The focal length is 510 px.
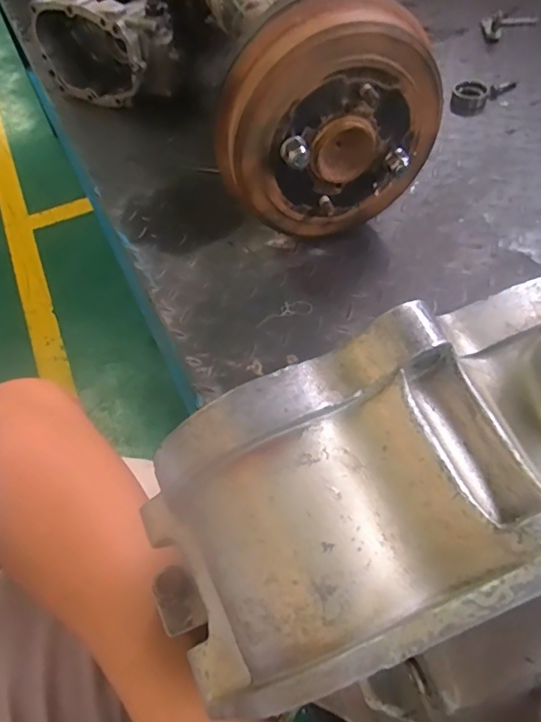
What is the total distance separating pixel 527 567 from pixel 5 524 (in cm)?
25.0

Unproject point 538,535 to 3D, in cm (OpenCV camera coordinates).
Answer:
(6.5, 4.2, 12.1)

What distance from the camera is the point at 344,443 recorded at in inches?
5.87

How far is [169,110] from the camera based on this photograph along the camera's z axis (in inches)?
30.33

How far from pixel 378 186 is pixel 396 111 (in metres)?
0.079

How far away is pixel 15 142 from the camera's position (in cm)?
188.5

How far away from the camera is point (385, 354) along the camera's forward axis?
0.149 metres

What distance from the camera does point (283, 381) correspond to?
152 millimetres

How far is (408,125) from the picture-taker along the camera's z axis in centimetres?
49.5

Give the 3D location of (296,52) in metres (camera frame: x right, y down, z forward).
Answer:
(0.021, -0.251, 0.422)

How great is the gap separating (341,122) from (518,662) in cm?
44.2

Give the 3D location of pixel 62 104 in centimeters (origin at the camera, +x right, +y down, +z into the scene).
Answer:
(-33.4, -41.2, 83.0)

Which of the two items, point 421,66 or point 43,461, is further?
point 421,66

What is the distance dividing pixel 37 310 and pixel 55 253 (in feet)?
0.829

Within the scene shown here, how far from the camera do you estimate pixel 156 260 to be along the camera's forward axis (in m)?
0.595

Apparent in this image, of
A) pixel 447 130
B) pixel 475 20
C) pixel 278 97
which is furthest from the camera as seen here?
pixel 475 20

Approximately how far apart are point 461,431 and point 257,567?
0.071 m

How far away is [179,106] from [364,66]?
0.411 m

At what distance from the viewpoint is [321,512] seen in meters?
0.139

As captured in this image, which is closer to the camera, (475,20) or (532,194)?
(532,194)

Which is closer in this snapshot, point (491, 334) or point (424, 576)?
point (424, 576)

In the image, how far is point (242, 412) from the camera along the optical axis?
14.8cm

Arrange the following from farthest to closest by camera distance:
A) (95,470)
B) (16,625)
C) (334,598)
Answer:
(16,625)
(95,470)
(334,598)
